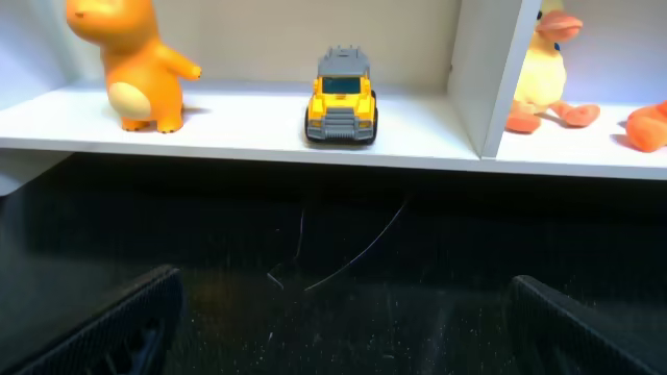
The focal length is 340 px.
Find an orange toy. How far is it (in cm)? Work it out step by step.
Location: (647, 120)
Edges: (646, 107), (646, 151)
Span in pixels = 151 - 107 = 44 px
Real span ≈ 3.7 cm
Depth = focal length × real span / span in pixels = 340 × 3.7 / 44 = 28.6 cm
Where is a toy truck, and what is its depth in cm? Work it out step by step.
Location: (341, 113)
Edges: (312, 93), (375, 96)
Span in pixels = √((375 - 312)² + (96 - 93)²) = 63 px
Real span ≈ 5.3 cm
Depth = focal length × real span / span in pixels = 340 × 5.3 / 63 = 28.6 cm
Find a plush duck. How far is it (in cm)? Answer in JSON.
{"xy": [540, 84], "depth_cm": 31.8}
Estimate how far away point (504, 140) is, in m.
0.31
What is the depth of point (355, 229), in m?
0.35
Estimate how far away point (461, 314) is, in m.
0.26
